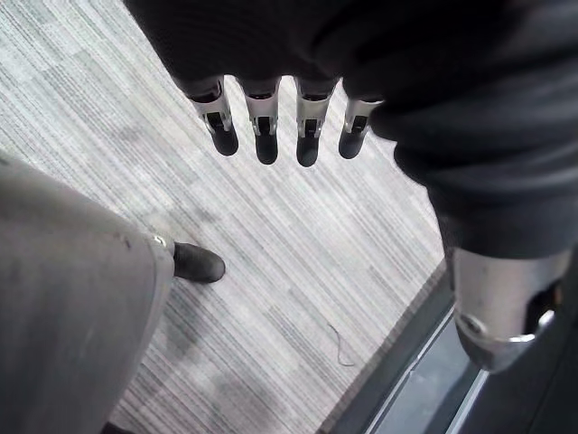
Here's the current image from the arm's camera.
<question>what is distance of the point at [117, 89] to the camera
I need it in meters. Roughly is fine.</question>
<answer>about 0.55 meters</answer>
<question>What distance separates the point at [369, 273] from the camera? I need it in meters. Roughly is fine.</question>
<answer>about 0.64 meters</answer>
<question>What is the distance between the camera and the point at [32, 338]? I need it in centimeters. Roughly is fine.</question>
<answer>about 12 centimeters</answer>
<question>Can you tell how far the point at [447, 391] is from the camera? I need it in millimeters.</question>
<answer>about 524 millimeters</answer>
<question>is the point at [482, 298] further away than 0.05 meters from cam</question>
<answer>yes</answer>
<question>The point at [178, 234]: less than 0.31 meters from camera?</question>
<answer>no</answer>
